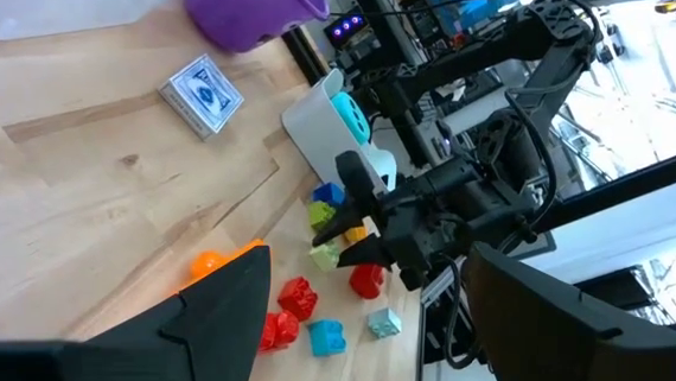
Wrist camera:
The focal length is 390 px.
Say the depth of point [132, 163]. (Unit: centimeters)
It's roughly 29.8 cm from the lens.
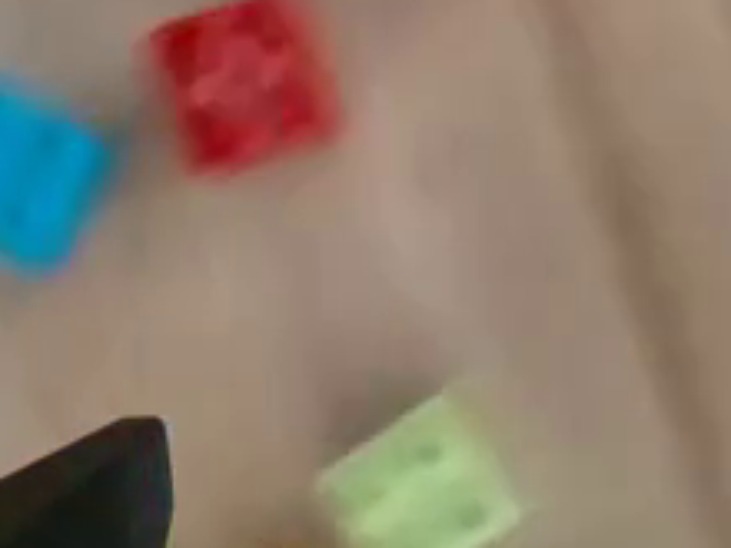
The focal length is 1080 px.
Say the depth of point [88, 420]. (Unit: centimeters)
It's roughly 25.8 cm from the lens.
